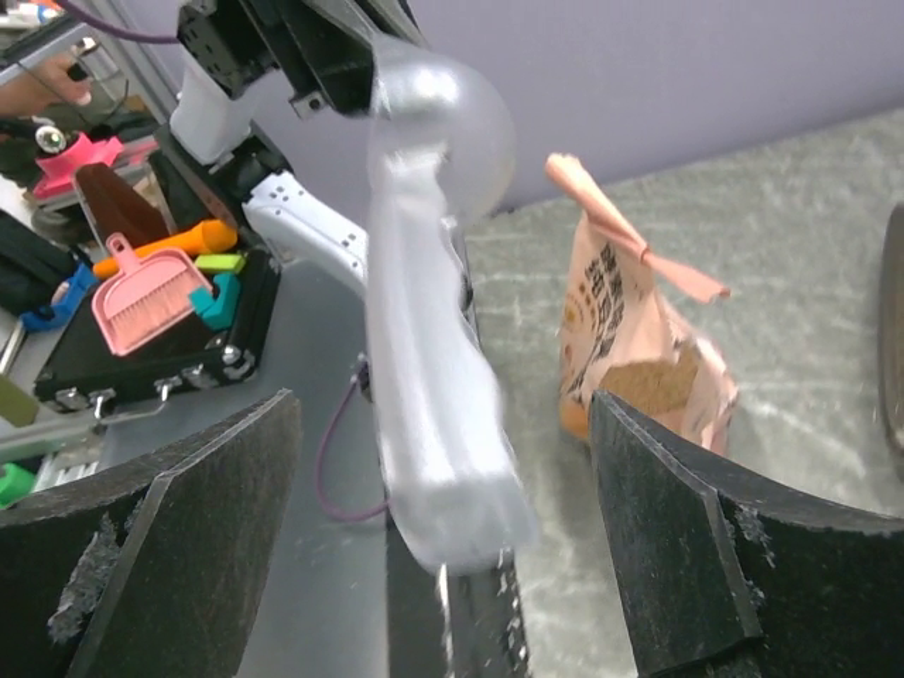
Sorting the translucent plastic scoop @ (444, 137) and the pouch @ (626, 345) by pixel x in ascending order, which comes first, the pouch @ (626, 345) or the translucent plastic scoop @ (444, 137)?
The translucent plastic scoop

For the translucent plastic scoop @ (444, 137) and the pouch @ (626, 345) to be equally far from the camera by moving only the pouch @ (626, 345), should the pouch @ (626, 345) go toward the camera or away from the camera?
Toward the camera

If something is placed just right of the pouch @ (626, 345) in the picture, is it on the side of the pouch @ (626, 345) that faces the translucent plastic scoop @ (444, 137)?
No

